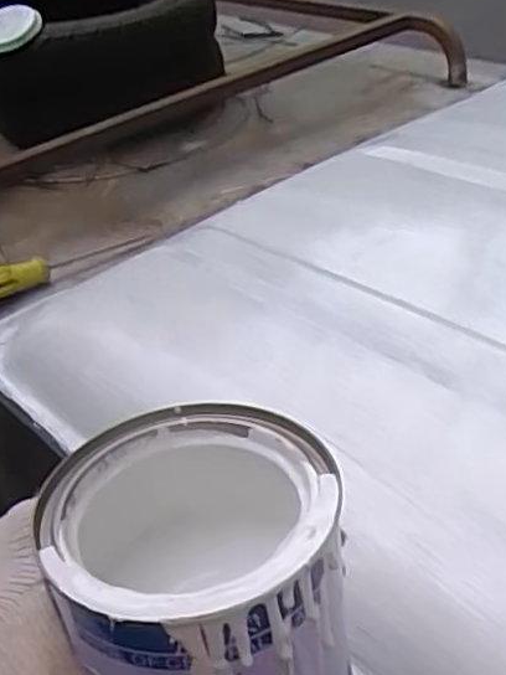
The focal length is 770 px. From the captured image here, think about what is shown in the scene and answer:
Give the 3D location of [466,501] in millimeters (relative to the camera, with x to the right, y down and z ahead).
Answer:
(107, 83, 384)

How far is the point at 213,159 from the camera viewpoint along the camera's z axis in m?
0.94

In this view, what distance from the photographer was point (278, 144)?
0.94 m

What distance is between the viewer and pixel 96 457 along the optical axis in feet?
0.81

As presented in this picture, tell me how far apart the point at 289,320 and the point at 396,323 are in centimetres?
7.2

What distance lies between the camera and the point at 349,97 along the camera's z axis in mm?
1088

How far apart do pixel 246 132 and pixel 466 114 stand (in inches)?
11.60

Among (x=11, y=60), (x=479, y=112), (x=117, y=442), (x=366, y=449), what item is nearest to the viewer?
(x=117, y=442)

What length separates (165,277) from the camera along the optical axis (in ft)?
1.95

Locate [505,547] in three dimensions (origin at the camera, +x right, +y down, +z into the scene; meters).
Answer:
(0.119, 0.100, 0.361)

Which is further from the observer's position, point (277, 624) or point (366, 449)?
point (366, 449)

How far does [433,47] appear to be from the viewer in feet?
3.86

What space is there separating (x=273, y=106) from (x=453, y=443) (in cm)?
75.2

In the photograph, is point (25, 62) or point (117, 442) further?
point (25, 62)

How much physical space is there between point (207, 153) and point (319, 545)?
2.614 ft

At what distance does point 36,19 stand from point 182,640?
84.5cm

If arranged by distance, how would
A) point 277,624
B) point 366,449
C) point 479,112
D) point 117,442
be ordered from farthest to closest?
point 479,112, point 366,449, point 117,442, point 277,624

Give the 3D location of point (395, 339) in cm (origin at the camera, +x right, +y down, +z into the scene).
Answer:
(9.0, 0.2, 49.1)

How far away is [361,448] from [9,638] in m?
0.24

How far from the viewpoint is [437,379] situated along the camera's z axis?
45.5 centimetres

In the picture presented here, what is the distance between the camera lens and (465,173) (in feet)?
2.23

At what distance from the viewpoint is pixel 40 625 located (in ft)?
0.76
